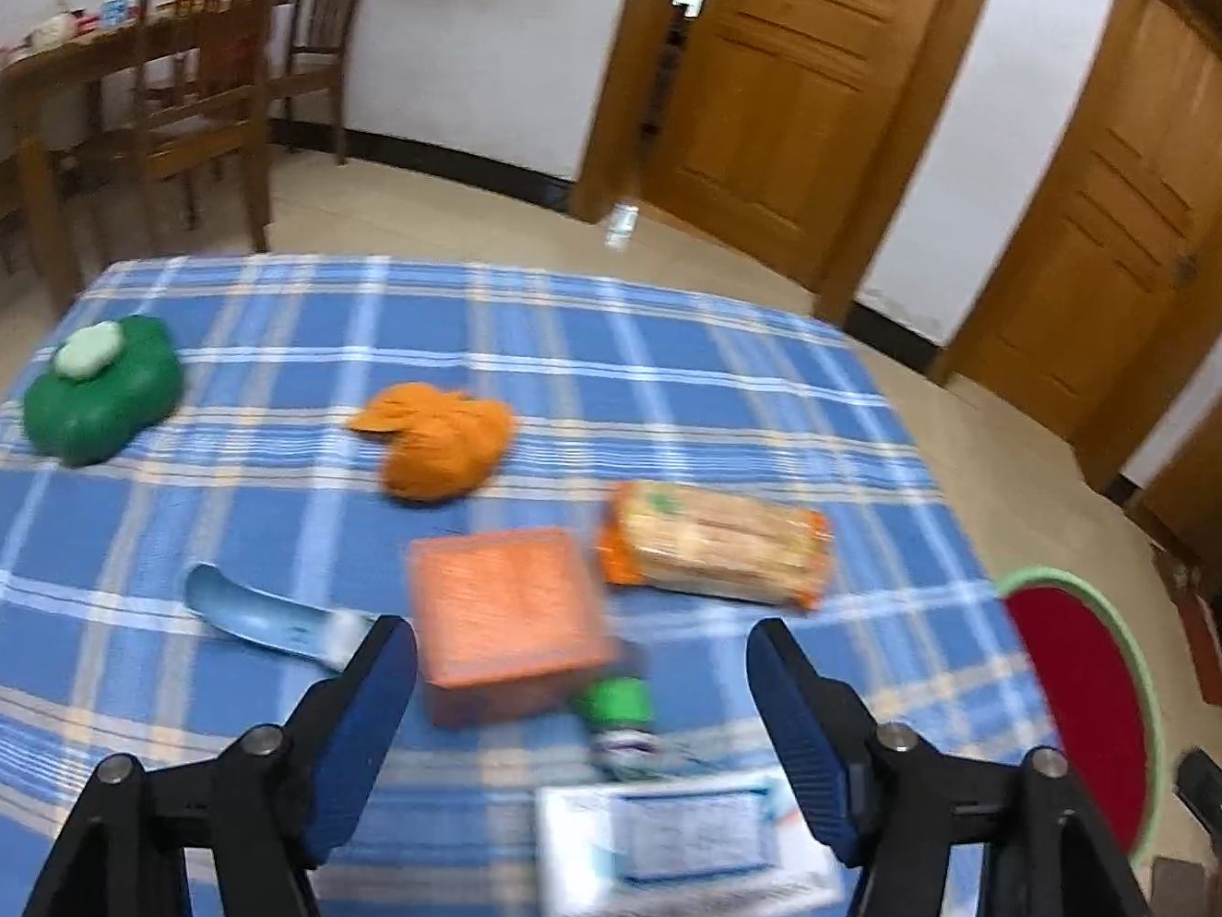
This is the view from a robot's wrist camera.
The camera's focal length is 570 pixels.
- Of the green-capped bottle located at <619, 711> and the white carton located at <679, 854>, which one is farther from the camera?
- The green-capped bottle
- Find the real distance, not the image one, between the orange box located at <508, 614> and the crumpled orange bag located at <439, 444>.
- Roughly 87 millimeters
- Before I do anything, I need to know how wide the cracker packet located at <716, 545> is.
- Roughly 43 millimeters
